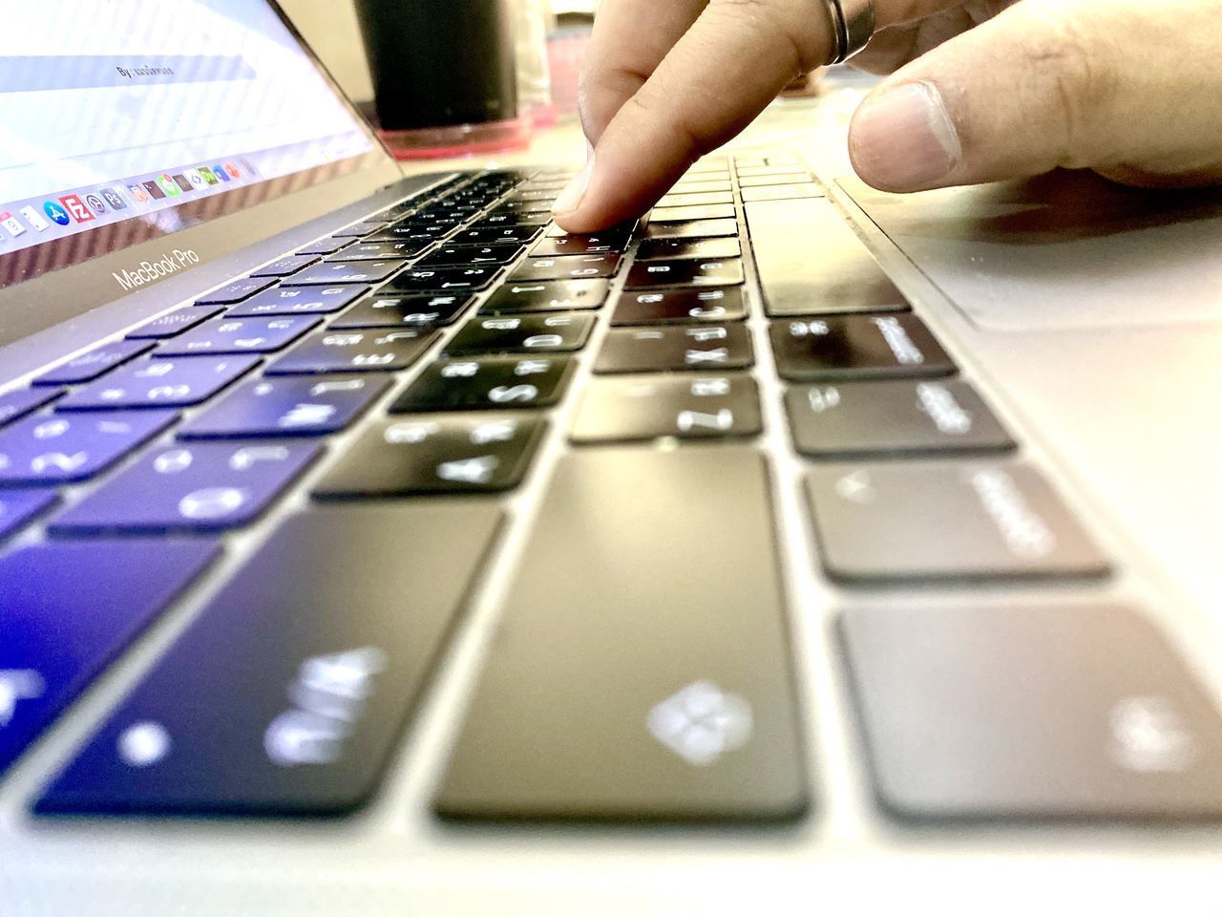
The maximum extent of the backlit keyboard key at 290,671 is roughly 3cm.
